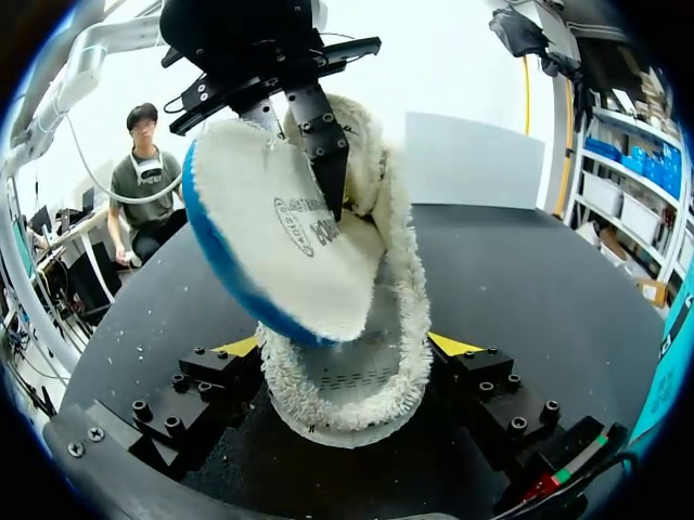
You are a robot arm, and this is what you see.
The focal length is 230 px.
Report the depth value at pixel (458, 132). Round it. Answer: Approximately 27 cm
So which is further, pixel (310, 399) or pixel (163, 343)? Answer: Pixel (163, 343)
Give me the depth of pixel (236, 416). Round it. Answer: Approximately 6 cm
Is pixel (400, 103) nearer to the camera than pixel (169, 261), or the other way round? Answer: Pixel (169, 261)
